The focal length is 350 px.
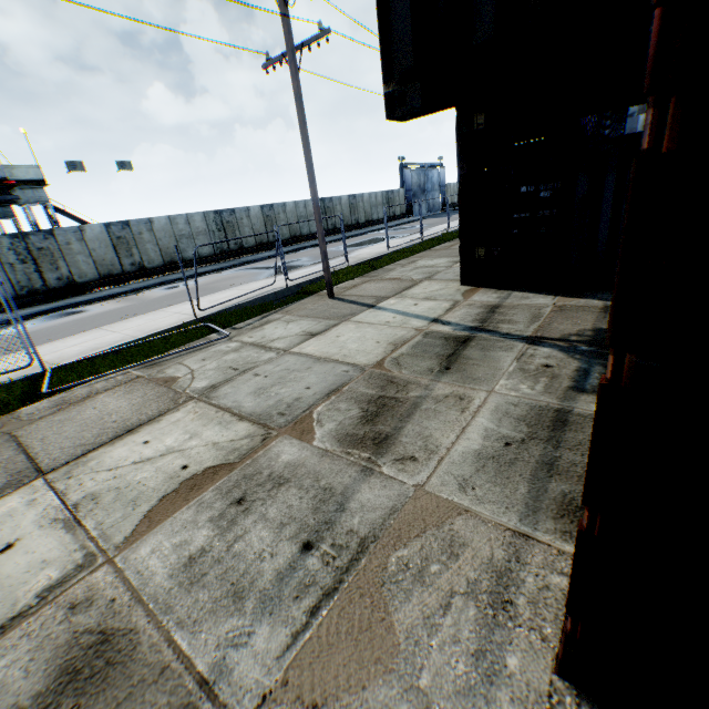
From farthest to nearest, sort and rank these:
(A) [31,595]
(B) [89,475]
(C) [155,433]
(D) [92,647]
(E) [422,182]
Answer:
(E) [422,182]
(C) [155,433]
(B) [89,475]
(A) [31,595]
(D) [92,647]

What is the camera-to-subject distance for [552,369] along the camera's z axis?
498cm

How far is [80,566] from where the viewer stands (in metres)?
3.01

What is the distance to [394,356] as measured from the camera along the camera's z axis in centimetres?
614

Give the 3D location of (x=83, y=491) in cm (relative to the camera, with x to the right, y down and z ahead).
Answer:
(-300, 152, 393)

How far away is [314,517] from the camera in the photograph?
10.3 ft

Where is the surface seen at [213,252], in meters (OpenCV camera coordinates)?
(-9.95, -7.22, 24.98)

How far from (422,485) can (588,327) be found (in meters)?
4.75

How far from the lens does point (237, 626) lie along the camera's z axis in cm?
239

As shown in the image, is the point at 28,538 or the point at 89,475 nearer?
the point at 28,538

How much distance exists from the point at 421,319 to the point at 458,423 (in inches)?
155

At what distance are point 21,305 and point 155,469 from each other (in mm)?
19861

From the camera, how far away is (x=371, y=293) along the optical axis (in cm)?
1061

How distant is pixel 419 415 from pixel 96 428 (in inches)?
184

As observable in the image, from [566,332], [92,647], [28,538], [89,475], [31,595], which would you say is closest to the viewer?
[92,647]

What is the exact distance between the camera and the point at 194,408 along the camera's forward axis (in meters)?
5.38

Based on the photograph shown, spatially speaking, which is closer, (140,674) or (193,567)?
(140,674)

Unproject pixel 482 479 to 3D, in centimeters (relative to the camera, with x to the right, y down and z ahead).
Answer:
(119, 116, 330)

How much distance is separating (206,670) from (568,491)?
2984 millimetres

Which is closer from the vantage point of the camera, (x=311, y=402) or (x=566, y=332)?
(x=311, y=402)

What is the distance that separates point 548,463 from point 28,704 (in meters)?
4.16

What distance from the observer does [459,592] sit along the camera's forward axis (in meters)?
2.40

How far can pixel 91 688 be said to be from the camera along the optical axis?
218 centimetres
